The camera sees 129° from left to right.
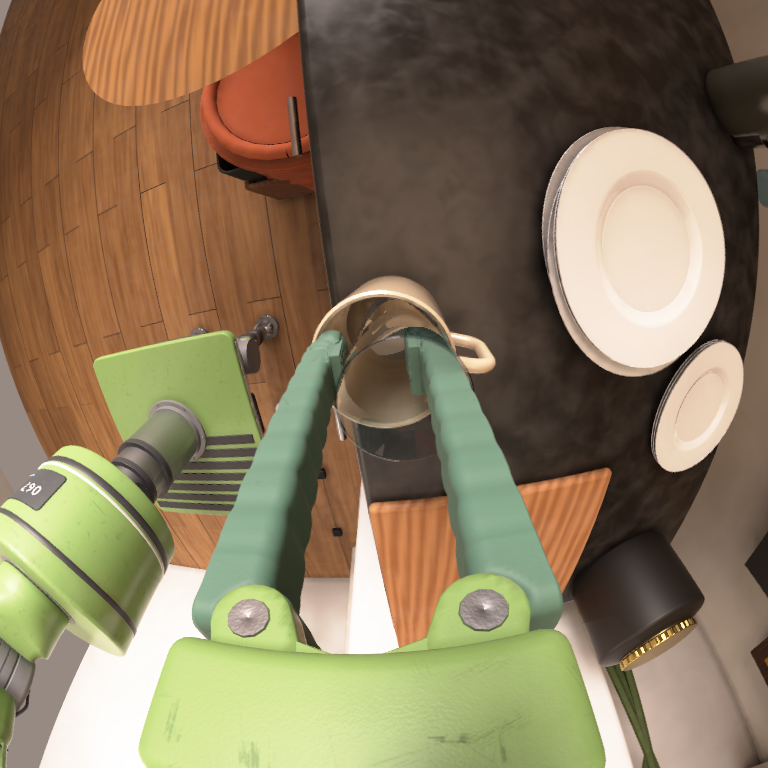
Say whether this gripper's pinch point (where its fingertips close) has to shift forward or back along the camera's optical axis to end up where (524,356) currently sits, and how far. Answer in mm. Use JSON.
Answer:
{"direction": "forward", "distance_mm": 112}

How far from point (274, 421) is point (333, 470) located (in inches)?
56.97

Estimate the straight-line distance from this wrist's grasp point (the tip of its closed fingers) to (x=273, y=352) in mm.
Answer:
1140

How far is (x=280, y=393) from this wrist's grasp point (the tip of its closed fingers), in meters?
1.202

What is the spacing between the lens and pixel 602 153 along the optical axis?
0.726 feet

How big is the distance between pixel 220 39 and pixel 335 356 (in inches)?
15.44

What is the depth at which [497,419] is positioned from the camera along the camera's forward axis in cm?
37.7

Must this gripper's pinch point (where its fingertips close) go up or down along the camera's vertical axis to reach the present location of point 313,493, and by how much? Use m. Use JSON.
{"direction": "down", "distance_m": 0.060}

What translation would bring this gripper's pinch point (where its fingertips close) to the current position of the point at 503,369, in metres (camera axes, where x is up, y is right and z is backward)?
(-0.003, 0.133, -0.118)

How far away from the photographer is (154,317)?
47.72 inches

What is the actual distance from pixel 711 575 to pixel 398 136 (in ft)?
7.471

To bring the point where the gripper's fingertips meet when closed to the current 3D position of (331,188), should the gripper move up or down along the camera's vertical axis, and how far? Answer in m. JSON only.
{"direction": "up", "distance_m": 0.162}

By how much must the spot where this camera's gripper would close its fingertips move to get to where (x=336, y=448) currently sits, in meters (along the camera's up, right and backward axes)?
(-0.302, -0.204, -1.233)

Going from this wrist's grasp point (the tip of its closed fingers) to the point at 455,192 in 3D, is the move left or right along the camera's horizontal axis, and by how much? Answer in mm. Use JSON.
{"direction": "right", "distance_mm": 71}

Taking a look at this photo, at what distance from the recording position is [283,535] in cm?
8.3

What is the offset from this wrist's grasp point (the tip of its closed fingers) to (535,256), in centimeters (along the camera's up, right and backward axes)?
(10.8, 15.6, -6.8)

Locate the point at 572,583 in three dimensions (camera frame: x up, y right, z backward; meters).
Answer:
(-0.410, 0.388, -0.542)

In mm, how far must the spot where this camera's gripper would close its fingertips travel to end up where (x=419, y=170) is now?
185

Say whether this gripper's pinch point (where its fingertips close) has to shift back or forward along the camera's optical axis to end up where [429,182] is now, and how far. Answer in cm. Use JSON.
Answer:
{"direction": "forward", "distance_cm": 4.2}

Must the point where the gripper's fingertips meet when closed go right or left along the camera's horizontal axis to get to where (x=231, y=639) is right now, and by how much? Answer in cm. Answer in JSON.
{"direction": "left", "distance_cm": 2.4}
